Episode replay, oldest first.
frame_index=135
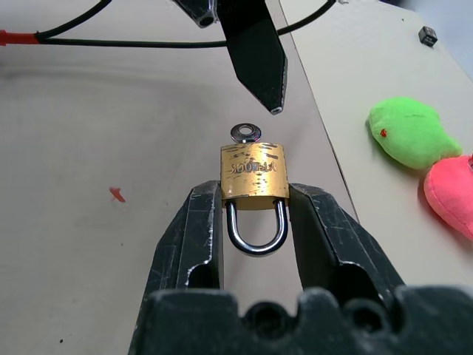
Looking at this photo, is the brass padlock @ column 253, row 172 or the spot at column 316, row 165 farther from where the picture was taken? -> The spot at column 316, row 165
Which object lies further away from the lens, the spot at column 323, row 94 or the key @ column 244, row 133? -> The spot at column 323, row 94
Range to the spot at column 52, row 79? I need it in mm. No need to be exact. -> 256 mm
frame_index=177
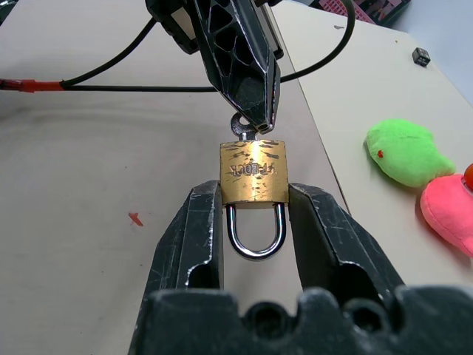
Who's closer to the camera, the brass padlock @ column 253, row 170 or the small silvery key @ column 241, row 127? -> The brass padlock
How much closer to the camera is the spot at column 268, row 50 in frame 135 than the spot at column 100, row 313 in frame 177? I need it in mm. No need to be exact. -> 37 mm
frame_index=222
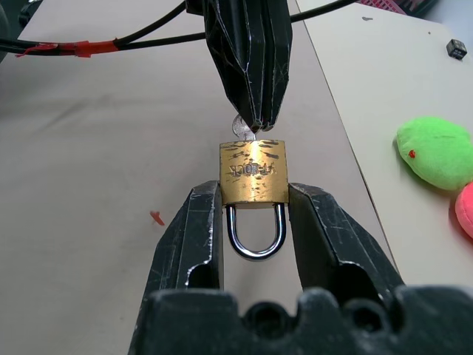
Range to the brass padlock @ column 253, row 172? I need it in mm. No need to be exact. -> 106 mm
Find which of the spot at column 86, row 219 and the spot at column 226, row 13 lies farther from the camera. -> The spot at column 86, row 219
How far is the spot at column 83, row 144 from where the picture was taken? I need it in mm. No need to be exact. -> 253 mm
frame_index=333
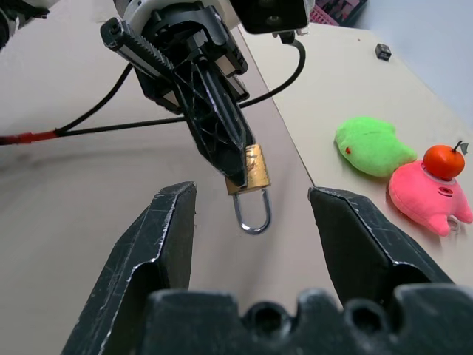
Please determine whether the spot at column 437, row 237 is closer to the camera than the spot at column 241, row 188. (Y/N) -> N
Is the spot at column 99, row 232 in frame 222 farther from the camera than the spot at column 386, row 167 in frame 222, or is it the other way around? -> The spot at column 386, row 167 in frame 222
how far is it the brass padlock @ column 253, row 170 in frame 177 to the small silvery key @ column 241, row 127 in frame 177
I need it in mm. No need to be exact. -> 28 mm
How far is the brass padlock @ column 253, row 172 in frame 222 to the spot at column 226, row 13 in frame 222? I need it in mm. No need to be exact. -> 57 mm
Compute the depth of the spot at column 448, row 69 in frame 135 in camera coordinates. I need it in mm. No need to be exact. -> 569 mm
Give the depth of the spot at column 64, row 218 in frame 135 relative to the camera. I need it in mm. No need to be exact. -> 196 mm
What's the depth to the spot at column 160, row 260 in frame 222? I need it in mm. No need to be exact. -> 66 mm
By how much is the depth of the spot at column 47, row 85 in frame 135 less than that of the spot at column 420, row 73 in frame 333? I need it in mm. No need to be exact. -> 403 mm
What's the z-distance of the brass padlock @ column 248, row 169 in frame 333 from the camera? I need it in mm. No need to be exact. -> 146 mm
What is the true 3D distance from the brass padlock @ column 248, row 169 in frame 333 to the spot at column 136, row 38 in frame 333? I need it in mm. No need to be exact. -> 79 mm
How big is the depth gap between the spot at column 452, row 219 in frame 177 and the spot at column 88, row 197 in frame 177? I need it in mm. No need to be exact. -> 67 mm
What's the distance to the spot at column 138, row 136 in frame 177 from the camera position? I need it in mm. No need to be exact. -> 285 mm
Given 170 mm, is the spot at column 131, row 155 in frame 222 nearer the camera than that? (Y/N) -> N
